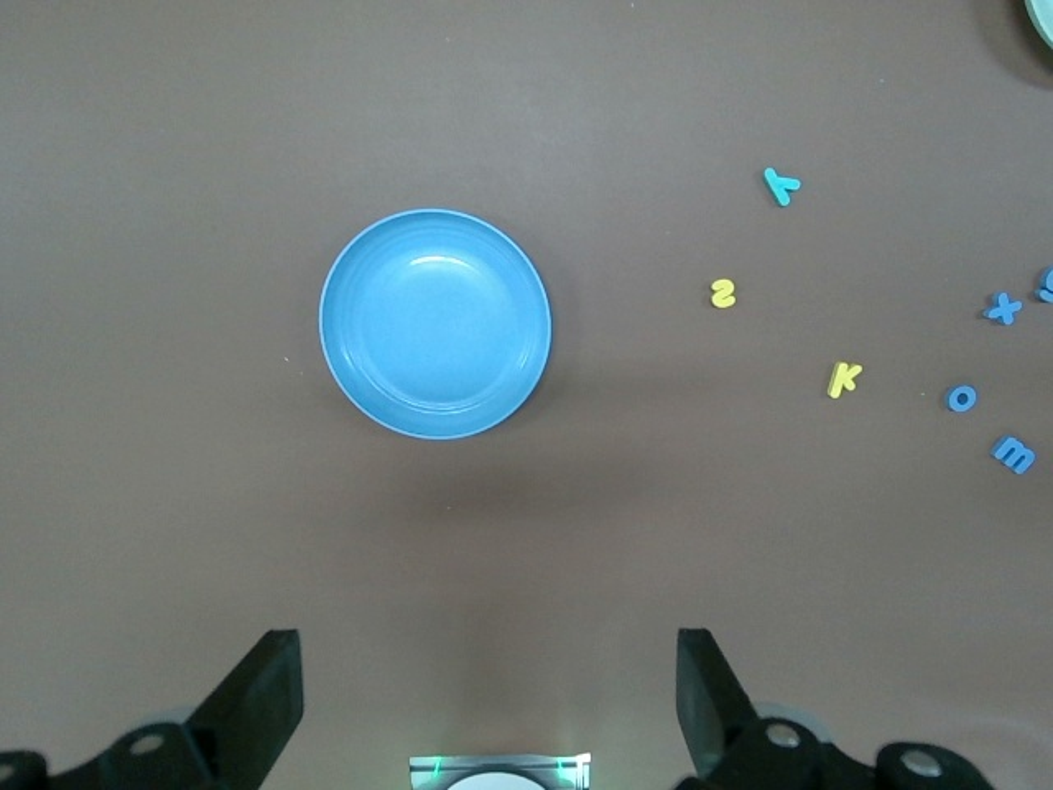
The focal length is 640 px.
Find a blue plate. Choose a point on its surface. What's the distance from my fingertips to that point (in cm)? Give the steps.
Where the fingertips would meet: pixel (491, 643), depth ≈ 16.4 cm
Blue plate: pixel (433, 313), depth ≈ 55.8 cm
Ahead = object depth - fingertip depth = 55.8 - 16.4 = 39.4 cm
Right of the fingertips ≈ -7.5 cm
Down from the fingertips ≈ -14.0 cm
Total distance = √(ahead² + right² + down²) = √(39.4² + (-7.5)² + (-14.0)²) = 42.5 cm
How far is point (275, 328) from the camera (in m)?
0.568
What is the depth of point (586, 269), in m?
0.558
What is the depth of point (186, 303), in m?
0.561
